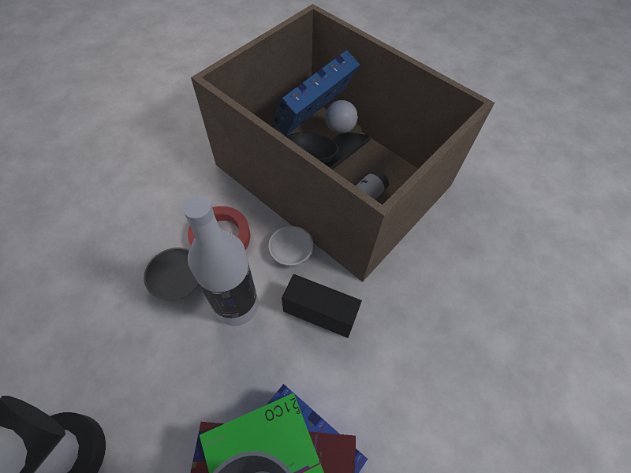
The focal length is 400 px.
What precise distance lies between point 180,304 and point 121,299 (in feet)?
0.34

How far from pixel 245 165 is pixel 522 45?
0.87 meters

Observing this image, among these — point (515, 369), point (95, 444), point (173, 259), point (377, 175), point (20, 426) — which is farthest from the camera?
point (377, 175)

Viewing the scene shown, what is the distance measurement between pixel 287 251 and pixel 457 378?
361 millimetres

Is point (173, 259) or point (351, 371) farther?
point (173, 259)

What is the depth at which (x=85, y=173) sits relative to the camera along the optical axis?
2.708ft

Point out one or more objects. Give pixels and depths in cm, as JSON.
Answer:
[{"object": "bottle", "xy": [220, 265], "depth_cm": 49.8}, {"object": "bowl", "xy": [290, 246], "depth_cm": 74.7}, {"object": "block", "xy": [320, 305], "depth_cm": 62.5}]

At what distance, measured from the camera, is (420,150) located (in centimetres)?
81.3

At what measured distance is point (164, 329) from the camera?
26.18 inches

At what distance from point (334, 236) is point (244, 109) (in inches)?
9.84

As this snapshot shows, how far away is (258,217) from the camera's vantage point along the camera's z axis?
2.565 ft

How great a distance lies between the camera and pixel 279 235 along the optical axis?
74.4 centimetres

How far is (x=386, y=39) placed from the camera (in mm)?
1084

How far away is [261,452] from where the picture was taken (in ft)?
0.98

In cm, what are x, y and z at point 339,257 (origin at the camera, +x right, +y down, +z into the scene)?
(4.3, 3.8, 71.7)

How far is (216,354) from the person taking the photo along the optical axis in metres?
0.65

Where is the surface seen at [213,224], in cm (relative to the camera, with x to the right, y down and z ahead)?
(-11.6, -1.4, 45.2)

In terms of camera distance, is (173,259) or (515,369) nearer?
(515,369)
